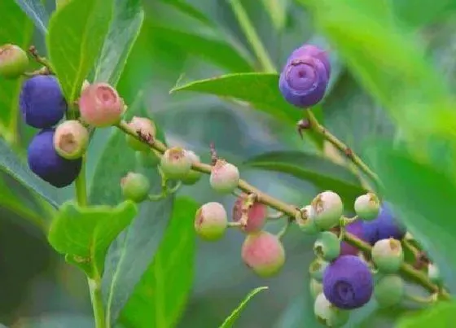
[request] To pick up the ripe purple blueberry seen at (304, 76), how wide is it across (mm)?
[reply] 10
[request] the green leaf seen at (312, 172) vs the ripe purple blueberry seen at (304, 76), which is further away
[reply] green leaf
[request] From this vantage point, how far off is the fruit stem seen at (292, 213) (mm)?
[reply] 345
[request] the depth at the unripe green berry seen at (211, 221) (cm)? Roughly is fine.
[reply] 35
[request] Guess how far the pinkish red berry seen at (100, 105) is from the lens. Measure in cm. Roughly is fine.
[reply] 33
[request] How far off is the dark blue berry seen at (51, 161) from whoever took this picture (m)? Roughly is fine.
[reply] 0.34
